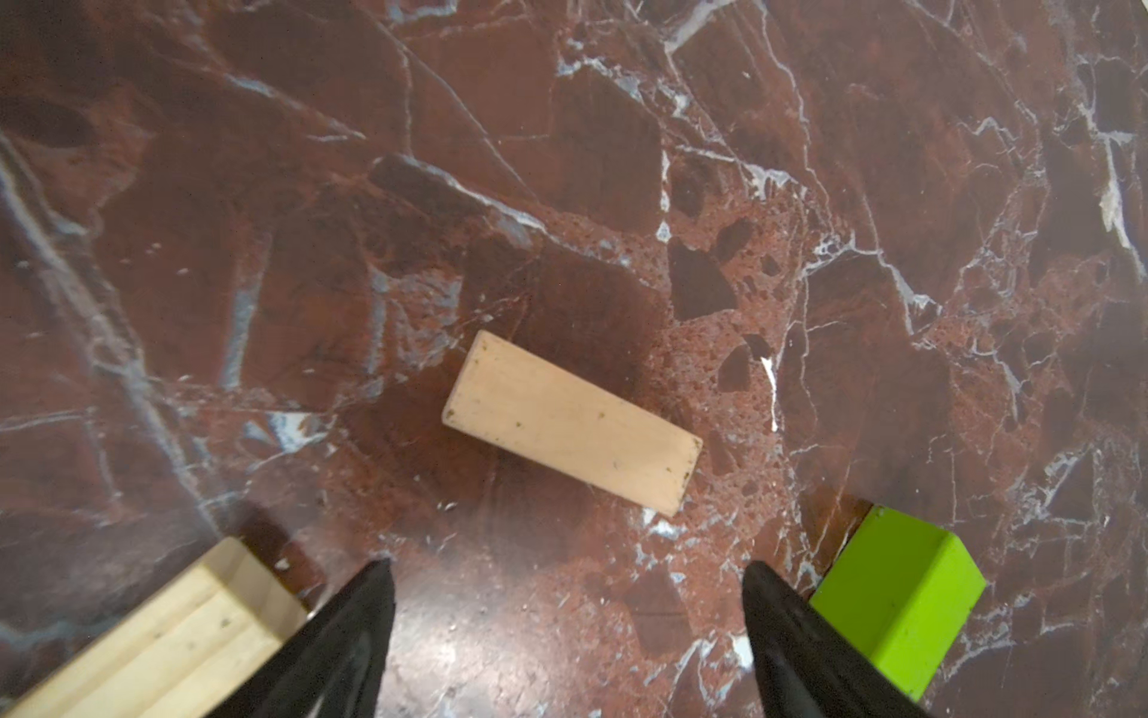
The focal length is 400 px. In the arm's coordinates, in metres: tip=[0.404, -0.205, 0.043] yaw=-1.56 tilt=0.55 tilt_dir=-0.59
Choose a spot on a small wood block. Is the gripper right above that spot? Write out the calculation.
Small wood block: pixel (520, 402)
Where the gripper would land: (532, 529)
Offset right in the picture ≈ -0.007 m
Offset up in the picture ≈ 0.039 m
Picture right, in the arm's axes = (cos(yaw), sin(yaw)) = (cos(-1.56), sin(-1.56)) = (0.011, -1.000)
Picture up, in the arm's axes = (-sin(yaw), cos(yaw)) = (1.000, 0.011)
Move = offset right * picture right + offset up * picture up = -0.007 * (0.011, -1.000) + 0.039 * (1.000, 0.011) = (0.039, 0.007) m
Goal = tip + move = (0.404, -0.205) + (0.039, 0.007) = (0.443, -0.198) m
Distance to move = sqrt(0.039^2 + 0.007^2) = 0.040 m
Lined up (within 0.02 m)? 0.040 >= 0.02, so no
